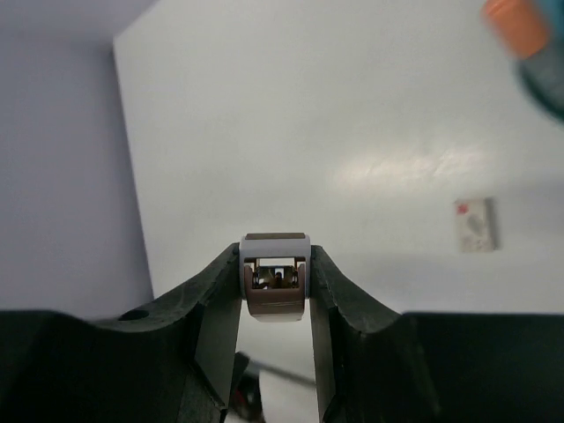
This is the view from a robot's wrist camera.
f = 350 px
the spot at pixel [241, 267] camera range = 12.1 cm.
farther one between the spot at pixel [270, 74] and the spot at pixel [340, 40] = The spot at pixel [270, 74].
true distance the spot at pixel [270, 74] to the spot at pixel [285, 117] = 6.9 cm.
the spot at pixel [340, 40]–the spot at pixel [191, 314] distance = 43.5 cm.
